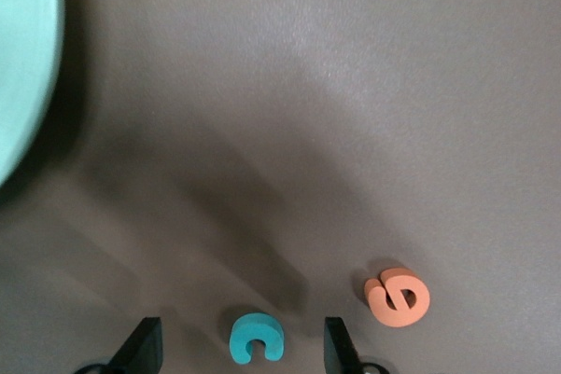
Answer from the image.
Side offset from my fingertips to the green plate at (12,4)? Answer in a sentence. That's 77 mm to the left.
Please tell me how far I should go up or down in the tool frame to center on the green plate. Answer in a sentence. The green plate is 131 mm up.
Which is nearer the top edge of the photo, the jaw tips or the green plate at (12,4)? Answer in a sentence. The green plate at (12,4) is nearer the top of the photo than the jaw tips.
